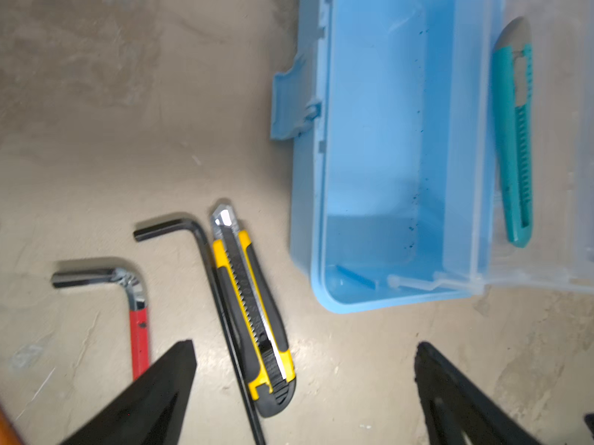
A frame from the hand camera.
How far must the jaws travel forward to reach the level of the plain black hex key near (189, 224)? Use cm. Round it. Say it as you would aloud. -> eleven centimetres
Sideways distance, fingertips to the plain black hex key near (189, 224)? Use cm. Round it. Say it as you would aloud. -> left by eight centimetres
